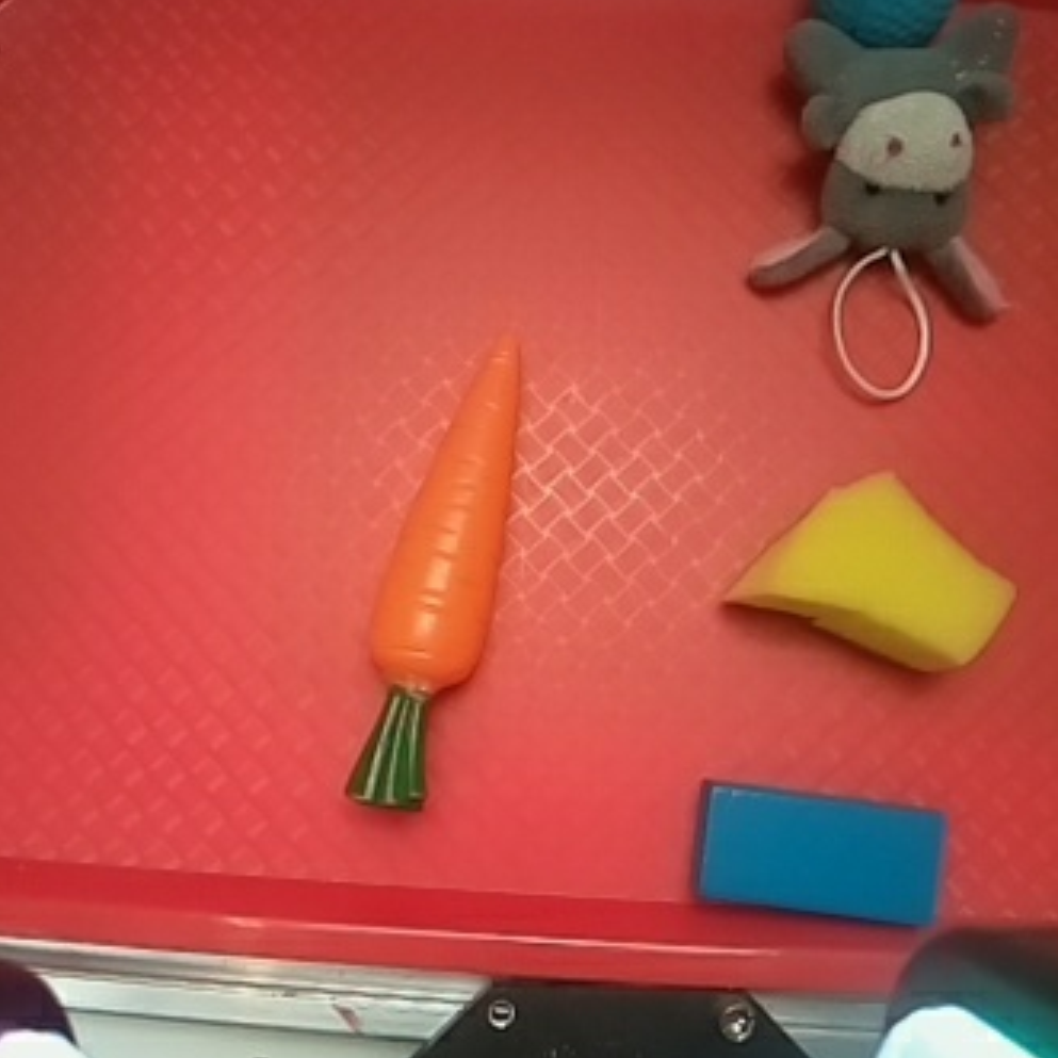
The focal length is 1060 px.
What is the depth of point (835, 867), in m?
0.283
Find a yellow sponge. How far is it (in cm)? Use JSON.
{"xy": [867, 567], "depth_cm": 27.3}
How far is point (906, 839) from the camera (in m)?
0.283
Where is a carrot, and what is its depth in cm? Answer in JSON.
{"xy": [433, 602], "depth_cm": 28.4}
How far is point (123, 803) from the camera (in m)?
0.304
